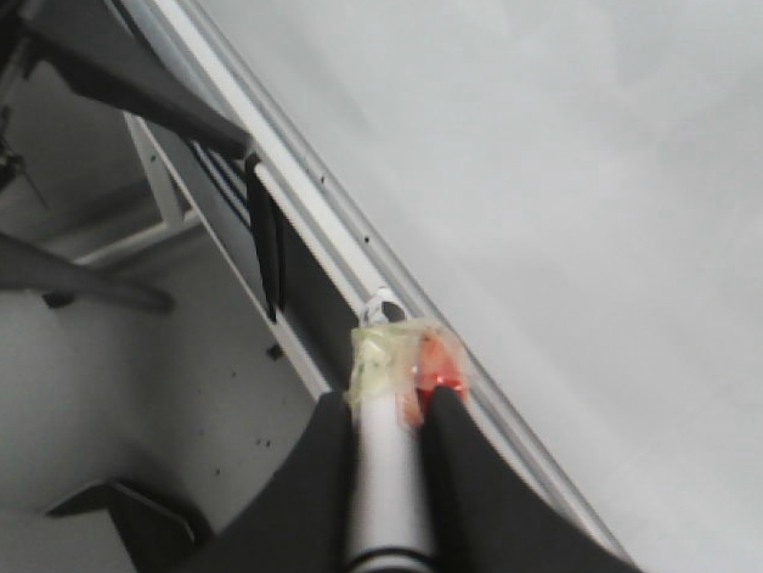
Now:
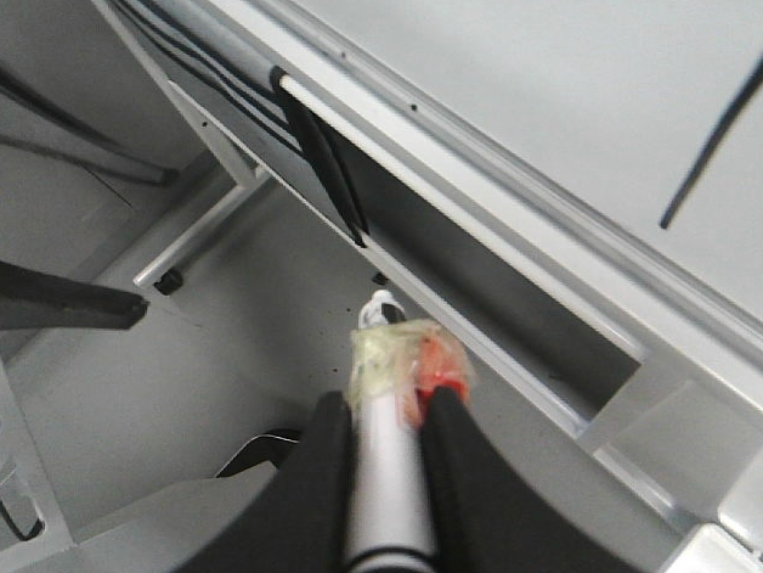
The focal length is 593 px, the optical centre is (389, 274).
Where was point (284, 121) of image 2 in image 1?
[244, 196]
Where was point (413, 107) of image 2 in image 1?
[366, 238]
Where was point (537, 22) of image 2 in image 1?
[475, 227]
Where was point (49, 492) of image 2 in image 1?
out of view
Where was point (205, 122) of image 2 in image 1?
[155, 156]
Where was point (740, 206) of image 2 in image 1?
[577, 395]
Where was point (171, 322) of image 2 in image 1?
[47, 338]
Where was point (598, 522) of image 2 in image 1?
out of view
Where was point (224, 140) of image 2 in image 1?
[165, 176]
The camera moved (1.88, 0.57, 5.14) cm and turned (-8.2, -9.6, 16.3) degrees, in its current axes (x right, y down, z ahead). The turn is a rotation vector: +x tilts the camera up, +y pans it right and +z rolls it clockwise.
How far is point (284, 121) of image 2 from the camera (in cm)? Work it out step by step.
Match in image 1: (244, 196)
Lens distortion: small
Corrected for the turn = (244, 196) rotated by (8.2, 9.6, -16.3) degrees = (315, 142)
Shift in x = 315 - 284 = 31 px
Pixels from centre = 315 - 389 = -74 px
Depth = (focal length · move right - pixels from centre · move ahead) / shift = (593 · 1.88 - (-74) · 5.14) / 31 = (1114.84 - (-380.36)) / 31 = 1495.2 / 31 = 48.2 cm
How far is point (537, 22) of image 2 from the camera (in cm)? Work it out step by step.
Match in image 1: (475, 227)
Lens distortion: small
Corrected for the turn = (475, 227) rotated by (8.2, 9.6, -16.3) degrees = (552, 99)
Shift in y = 99 - 22 = 77 px
Pixels from centre = 99 - 274 = -175 px
Depth = (focal length · move down - pixels from centre · move ahead) / shift = (593 · 0.57 - (-175) · 5.14) / 77 = (338.01 - (-899.5)) / 77 = 1237.51 / 77 = 16.1 cm
